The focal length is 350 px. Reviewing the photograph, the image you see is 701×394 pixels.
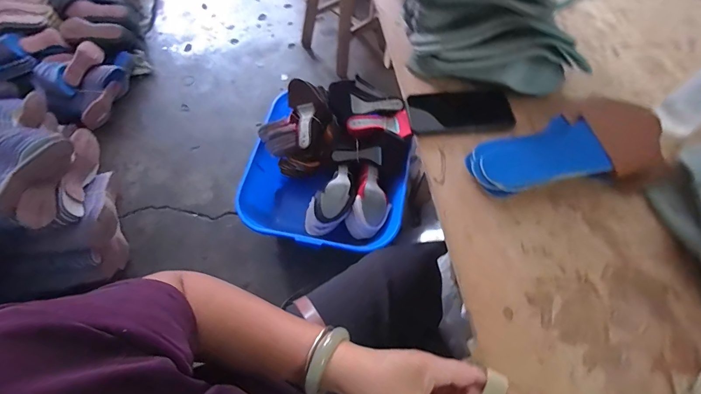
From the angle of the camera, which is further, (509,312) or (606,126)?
(606,126)

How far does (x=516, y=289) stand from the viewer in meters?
0.425

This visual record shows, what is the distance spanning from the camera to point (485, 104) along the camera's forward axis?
0.566 metres

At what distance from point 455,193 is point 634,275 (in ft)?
0.793

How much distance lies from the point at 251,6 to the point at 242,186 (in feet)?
3.932

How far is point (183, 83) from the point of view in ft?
5.030

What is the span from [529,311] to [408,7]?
519mm

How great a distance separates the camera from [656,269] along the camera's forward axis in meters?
0.445

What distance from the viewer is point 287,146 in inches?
47.46

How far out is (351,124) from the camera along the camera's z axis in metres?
1.160

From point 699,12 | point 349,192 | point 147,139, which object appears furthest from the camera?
point 147,139

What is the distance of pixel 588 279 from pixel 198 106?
148.1 cm

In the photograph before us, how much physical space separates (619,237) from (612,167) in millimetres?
94

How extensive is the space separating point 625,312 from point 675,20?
2.095 feet

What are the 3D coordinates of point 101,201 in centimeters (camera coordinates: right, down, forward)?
(-68.3, 1.1, 95.1)

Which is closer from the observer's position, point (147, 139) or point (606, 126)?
point (606, 126)

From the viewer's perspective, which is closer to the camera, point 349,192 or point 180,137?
point 349,192

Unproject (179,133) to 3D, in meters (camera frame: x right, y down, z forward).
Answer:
(-0.690, -0.259, 1.402)

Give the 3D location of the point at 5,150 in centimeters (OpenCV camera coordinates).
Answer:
(-78.4, -10.6, 78.6)

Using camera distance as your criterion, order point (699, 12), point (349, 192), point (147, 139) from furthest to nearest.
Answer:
point (147, 139) > point (349, 192) > point (699, 12)

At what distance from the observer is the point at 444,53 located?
0.541 meters

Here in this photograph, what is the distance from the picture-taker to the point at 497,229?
463 millimetres

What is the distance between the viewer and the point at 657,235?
46.0cm
